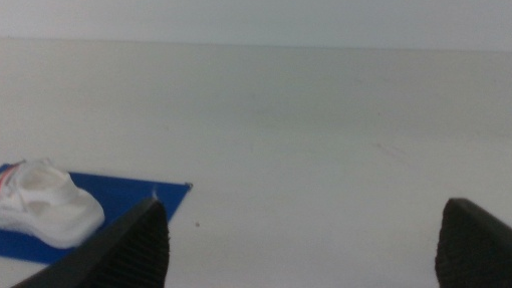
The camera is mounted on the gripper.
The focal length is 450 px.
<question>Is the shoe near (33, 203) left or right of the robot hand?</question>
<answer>left</answer>
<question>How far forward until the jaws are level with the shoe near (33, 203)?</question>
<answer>approximately 0.199 meters</answer>
